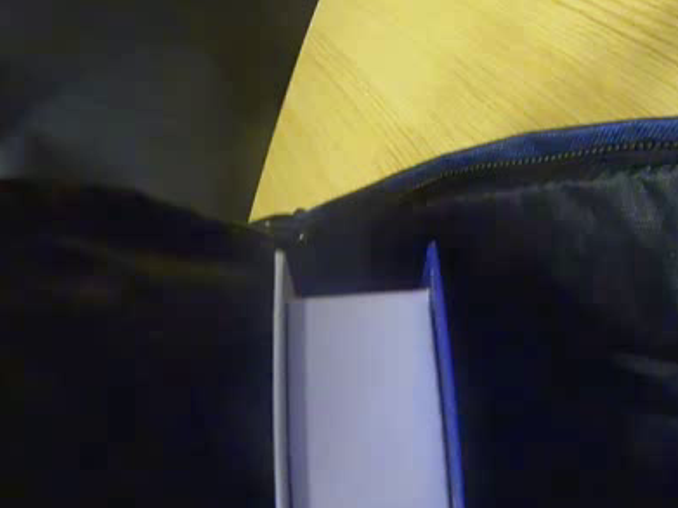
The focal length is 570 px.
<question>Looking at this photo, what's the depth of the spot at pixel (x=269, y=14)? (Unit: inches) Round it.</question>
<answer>Around 17 inches.</answer>
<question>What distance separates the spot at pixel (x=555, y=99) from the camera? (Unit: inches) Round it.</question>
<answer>Depth: 8 inches.</answer>
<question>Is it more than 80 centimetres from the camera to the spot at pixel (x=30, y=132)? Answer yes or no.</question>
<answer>No</answer>
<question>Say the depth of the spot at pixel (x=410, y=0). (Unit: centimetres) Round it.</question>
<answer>Roughly 30 centimetres from the viewpoint.</answer>
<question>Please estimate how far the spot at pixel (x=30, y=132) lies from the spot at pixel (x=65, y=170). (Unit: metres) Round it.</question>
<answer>I'd say 0.05 metres.</answer>
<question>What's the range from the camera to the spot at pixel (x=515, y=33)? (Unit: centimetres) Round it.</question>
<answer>About 22 centimetres.</answer>
